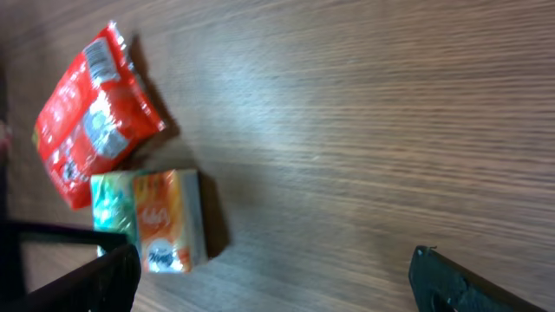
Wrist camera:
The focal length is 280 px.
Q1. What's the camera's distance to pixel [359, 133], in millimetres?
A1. ~164 mm.

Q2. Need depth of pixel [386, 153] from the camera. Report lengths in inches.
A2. ~6.2 in.

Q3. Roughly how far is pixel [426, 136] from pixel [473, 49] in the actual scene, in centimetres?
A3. ~4.7 cm.

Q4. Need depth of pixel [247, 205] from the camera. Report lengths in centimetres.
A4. ~20.2 cm.

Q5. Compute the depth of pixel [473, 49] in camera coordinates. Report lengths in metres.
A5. ~0.138 m.

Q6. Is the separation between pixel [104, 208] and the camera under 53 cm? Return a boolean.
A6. True

